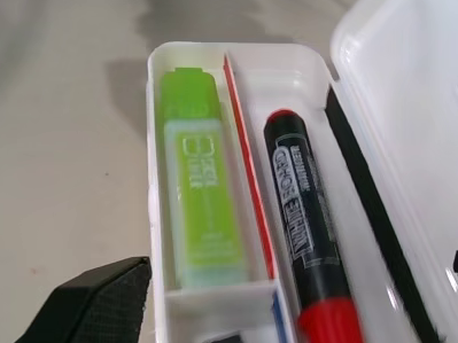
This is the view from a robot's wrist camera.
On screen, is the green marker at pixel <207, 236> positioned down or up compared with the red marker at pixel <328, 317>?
Up
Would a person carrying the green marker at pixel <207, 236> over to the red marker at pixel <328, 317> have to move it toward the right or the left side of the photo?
Right
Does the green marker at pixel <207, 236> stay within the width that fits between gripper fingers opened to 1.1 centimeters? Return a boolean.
False
